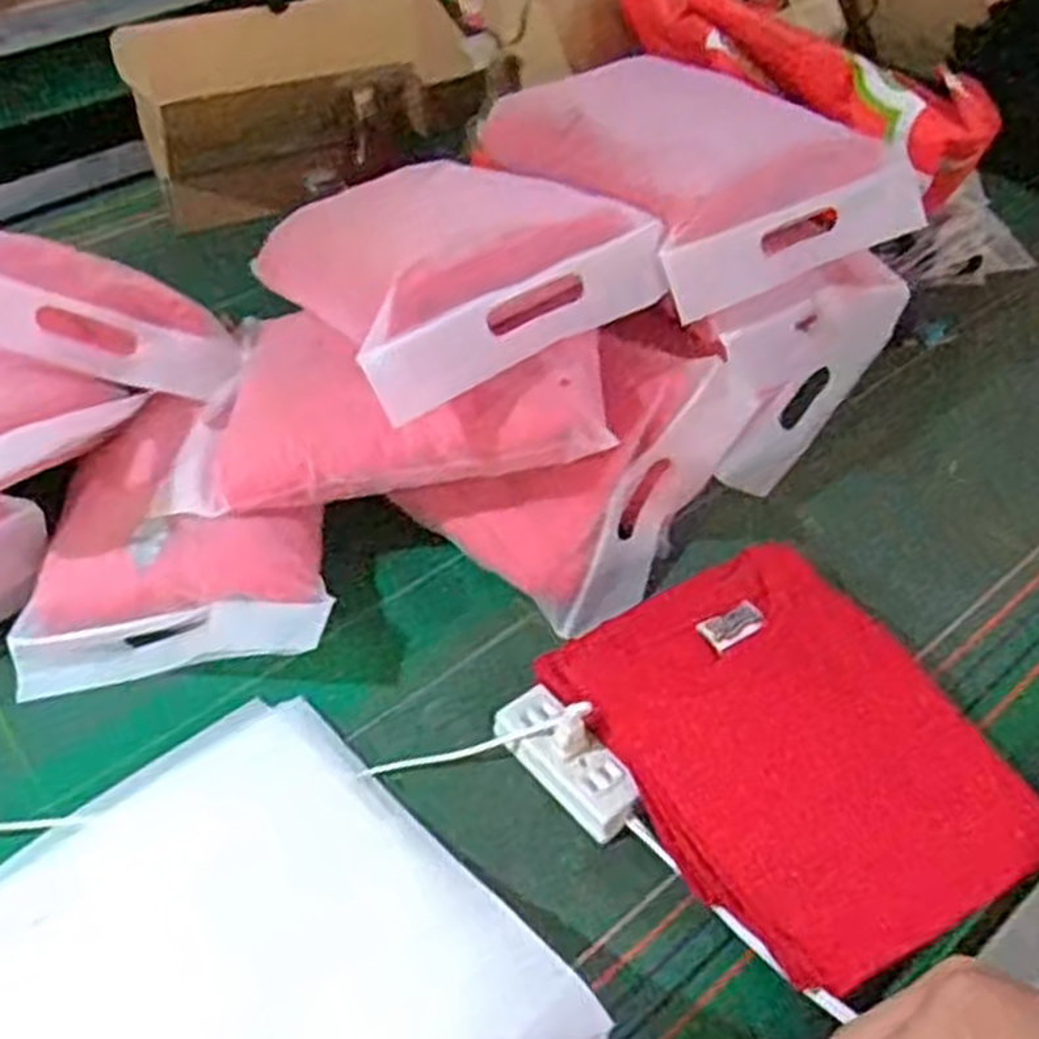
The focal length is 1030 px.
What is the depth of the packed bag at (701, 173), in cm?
84.2
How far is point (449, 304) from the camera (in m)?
0.724
